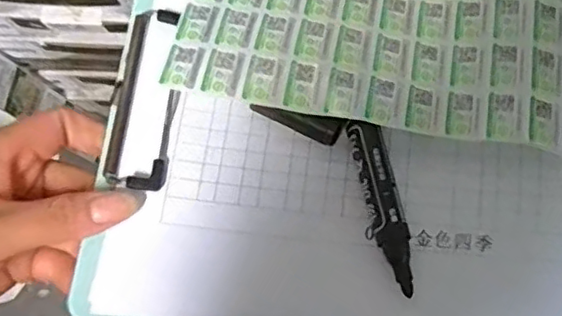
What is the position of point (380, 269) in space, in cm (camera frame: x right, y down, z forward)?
(4.8, 5.3, 28.7)

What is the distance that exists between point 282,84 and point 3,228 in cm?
13.8

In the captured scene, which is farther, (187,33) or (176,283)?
(187,33)

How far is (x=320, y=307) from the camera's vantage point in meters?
0.28

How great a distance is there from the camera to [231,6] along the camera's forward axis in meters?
0.33

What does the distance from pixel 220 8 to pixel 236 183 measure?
0.09m

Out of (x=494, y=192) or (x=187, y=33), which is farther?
(x=187, y=33)

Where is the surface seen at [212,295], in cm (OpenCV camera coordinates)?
(-3.1, 6.5, 29.1)

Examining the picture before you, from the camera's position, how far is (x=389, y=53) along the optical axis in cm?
31.2

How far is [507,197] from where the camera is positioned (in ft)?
0.95

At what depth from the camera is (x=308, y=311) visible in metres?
0.28

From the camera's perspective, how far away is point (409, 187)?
11.84 inches

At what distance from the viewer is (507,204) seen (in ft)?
0.95

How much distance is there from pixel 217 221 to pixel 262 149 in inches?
1.69

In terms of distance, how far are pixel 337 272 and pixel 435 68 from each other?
11.5 centimetres

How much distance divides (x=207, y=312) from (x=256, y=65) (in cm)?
12.2

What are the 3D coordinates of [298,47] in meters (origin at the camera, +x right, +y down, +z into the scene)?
(0.010, -0.055, 0.314)

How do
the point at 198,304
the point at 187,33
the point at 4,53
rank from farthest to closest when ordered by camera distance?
the point at 4,53 > the point at 187,33 > the point at 198,304

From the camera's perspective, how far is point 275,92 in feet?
0.99

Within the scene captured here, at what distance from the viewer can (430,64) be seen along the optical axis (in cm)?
31.2

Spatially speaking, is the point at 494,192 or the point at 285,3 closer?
the point at 494,192

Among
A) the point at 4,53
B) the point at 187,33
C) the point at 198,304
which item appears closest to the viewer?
the point at 198,304

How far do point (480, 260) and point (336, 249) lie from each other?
0.229 ft
